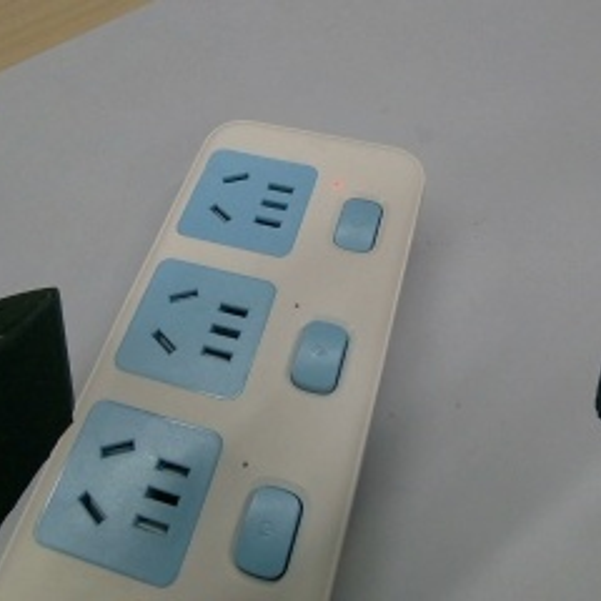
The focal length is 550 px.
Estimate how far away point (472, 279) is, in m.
0.18
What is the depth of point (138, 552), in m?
0.12
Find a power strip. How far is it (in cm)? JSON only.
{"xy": [191, 507], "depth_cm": 11.9}
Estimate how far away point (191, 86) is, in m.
0.23
